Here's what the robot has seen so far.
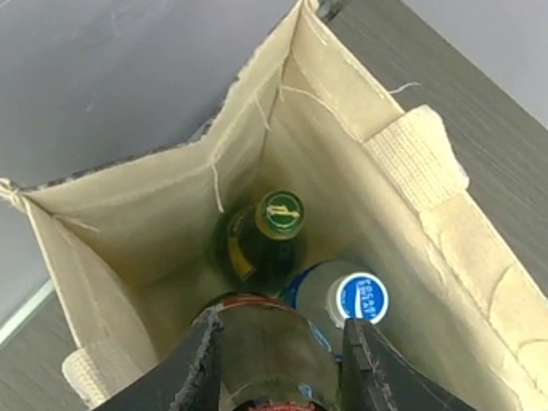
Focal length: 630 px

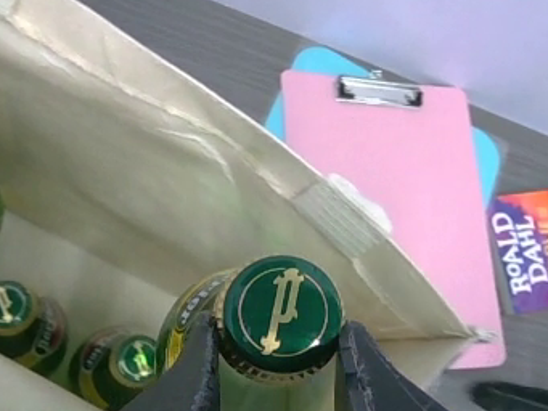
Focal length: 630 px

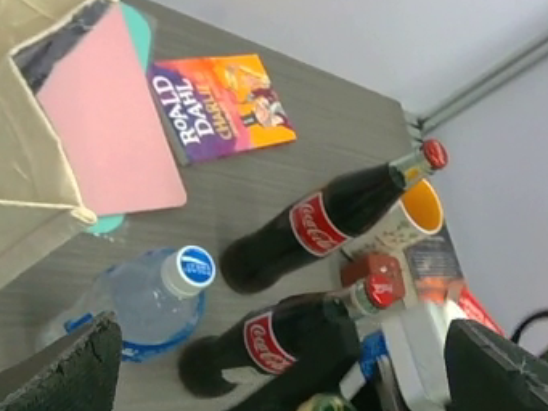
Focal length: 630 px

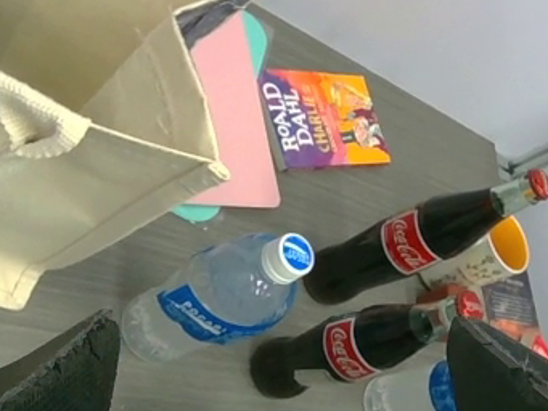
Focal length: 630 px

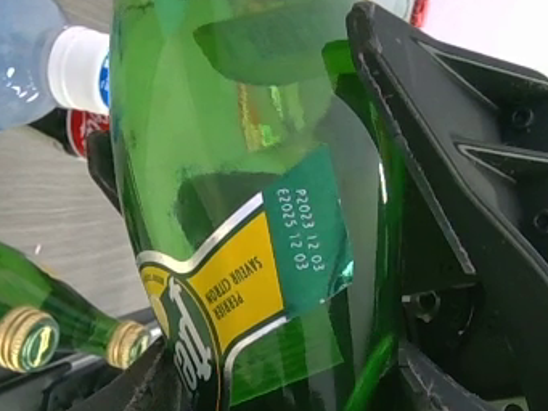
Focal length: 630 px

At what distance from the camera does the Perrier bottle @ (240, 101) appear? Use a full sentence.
The distance from the camera to the Perrier bottle @ (240, 101) is 4.7 inches.
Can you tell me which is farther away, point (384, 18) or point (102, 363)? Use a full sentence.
Of point (384, 18) and point (102, 363), the more distant from the viewpoint is point (102, 363).
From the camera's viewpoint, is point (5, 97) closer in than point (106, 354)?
Yes.
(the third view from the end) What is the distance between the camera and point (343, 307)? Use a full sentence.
The range from the camera to point (343, 307) is 19.3 inches.
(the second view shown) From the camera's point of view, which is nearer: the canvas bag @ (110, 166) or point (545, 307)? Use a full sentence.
Of the canvas bag @ (110, 166) and point (545, 307), the shallower in depth is the canvas bag @ (110, 166).
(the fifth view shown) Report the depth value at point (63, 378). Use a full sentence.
The estimated depth of point (63, 378) from the camera is 25.3 inches.
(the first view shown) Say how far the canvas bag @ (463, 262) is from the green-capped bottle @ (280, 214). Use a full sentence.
The distance of the canvas bag @ (463, 262) from the green-capped bottle @ (280, 214) is about 5.0 inches.
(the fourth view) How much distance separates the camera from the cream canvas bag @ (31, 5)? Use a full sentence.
The camera sees the cream canvas bag @ (31, 5) at a depth of 16.0 inches.
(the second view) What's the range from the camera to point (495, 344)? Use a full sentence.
The camera is separated from point (495, 344) by 24.3 inches.
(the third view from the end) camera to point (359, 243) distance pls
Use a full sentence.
The camera is separated from point (359, 243) by 31.9 inches.
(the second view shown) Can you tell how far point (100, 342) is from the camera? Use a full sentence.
The range from the camera to point (100, 342) is 15.5 inches.
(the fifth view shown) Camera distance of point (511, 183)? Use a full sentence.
The estimated depth of point (511, 183) from the camera is 6.8 inches.
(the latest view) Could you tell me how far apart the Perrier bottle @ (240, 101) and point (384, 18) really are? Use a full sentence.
As the crow flies, the Perrier bottle @ (240, 101) to point (384, 18) is 1.5 inches.
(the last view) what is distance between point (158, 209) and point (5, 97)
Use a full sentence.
The 3D distance between point (158, 209) and point (5, 97) comes to 6.3 inches.
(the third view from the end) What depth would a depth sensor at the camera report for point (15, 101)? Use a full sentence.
Measured from the camera, point (15, 101) is 11.3 inches away.
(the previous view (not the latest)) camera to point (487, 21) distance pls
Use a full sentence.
The estimated depth of point (487, 21) from the camera is 33.3 inches.
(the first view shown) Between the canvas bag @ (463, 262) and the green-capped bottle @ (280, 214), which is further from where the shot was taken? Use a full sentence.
Between the canvas bag @ (463, 262) and the green-capped bottle @ (280, 214), the one that lies farther from the camera is the green-capped bottle.
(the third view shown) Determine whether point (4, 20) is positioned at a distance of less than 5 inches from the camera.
No.
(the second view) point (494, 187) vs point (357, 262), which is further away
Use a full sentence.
Seen from the camera, of point (494, 187) and point (357, 262) the further one is point (494, 187).
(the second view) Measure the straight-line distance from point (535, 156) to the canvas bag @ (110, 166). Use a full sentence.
The straight-line distance between point (535, 156) and the canvas bag @ (110, 166) is 21.0 inches.
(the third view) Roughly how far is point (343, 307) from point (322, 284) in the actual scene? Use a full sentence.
Between point (343, 307) and point (322, 284), the distance is 11.7 inches.
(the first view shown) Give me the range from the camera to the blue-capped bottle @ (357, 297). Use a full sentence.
The distance from the camera to the blue-capped bottle @ (357, 297) is 13.2 inches.
